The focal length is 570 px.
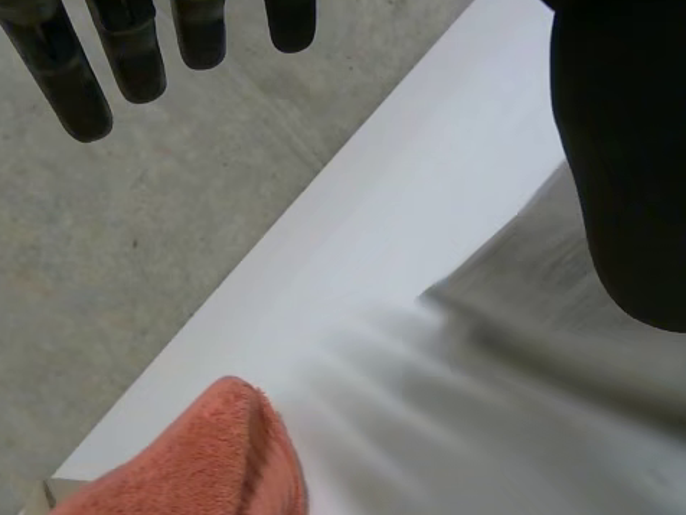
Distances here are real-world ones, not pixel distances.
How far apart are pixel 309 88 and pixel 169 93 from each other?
0.159 m

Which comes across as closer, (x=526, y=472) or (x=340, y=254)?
(x=526, y=472)

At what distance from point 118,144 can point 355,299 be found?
13.53 inches

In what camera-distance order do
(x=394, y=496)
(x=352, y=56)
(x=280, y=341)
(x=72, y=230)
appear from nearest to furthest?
(x=394, y=496), (x=280, y=341), (x=72, y=230), (x=352, y=56)

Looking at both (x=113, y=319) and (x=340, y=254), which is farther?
(x=113, y=319)

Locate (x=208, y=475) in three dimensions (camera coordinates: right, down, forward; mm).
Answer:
(-55, 89, 226)

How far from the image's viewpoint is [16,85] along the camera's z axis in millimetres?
529

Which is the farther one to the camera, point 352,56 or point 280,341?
point 352,56

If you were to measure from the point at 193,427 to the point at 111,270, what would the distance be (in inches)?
15.10

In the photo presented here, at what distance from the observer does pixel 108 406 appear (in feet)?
1.973

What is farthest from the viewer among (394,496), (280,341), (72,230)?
(72,230)

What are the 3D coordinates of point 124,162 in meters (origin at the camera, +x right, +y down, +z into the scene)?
(-0.228, -0.099, 0.579)

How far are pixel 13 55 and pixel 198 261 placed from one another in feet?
0.887

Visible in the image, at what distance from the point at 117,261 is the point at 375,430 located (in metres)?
0.415

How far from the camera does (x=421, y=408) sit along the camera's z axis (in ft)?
0.848

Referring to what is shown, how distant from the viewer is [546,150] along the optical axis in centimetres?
33.7

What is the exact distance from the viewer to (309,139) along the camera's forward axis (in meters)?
0.661

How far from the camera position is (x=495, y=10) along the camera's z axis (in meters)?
0.619

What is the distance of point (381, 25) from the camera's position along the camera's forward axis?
2.238ft

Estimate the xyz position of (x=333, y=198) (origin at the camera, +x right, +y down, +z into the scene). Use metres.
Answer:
(-0.010, -0.058, 0.558)

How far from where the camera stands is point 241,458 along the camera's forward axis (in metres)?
0.244

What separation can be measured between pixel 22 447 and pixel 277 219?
367mm

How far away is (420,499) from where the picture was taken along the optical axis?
0.223 m
